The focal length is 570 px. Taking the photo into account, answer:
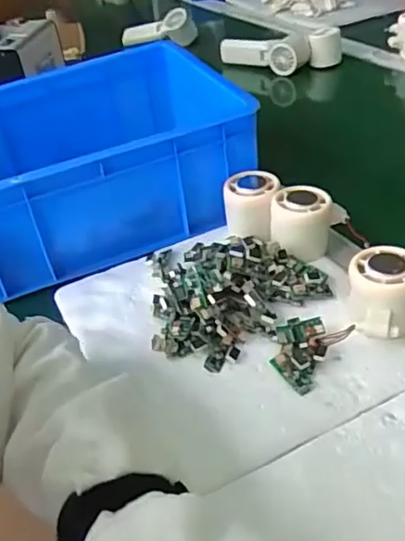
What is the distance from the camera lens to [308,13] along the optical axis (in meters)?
1.265

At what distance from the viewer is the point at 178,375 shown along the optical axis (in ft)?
1.463

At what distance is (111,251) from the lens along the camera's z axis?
58.7 cm

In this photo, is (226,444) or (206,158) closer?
(226,444)

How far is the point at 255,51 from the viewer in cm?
103.2

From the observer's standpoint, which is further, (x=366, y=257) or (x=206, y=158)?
(x=206, y=158)

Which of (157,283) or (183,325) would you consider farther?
(157,283)

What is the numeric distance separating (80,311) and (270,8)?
104.8 cm

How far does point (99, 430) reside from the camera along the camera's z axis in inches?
12.36

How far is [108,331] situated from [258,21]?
3.441 feet

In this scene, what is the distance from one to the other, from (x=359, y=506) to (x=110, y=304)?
0.924ft

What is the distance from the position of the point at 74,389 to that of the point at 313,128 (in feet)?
2.804

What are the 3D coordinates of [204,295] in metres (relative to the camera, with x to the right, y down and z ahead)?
(0.001, 0.021, 0.482)

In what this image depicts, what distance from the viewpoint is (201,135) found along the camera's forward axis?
0.557 meters

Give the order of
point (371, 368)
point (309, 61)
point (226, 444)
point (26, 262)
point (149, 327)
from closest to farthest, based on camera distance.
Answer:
1. point (226, 444)
2. point (371, 368)
3. point (149, 327)
4. point (26, 262)
5. point (309, 61)

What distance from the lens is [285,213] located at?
54.7 cm

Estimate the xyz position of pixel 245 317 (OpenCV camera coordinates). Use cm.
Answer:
(3.6, 4.0, 48.7)

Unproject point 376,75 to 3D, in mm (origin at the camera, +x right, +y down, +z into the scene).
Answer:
(312, -349, 1050)

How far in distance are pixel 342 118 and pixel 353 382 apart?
2.439 ft

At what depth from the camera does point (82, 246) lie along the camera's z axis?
1.875 ft

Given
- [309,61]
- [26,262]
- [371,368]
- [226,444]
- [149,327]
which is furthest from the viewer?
[309,61]

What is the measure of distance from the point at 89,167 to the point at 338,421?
30.7 cm

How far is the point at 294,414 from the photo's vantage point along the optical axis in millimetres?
411
